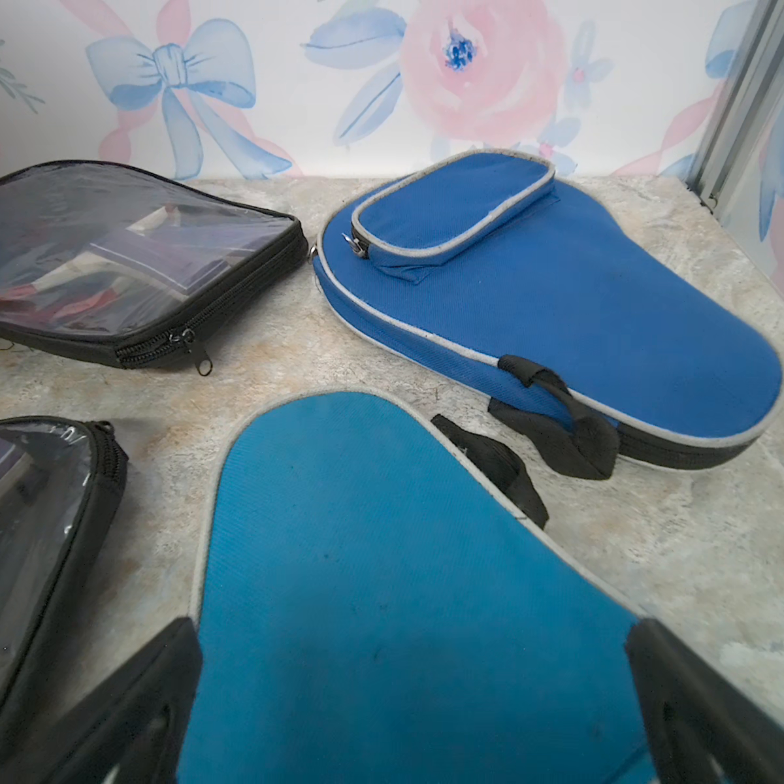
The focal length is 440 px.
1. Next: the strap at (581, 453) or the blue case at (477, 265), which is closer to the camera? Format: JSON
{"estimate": "strap"}
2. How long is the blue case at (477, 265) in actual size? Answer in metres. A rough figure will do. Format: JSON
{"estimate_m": 0.27}
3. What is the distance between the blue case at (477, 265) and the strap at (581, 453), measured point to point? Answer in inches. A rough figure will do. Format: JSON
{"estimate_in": 5}
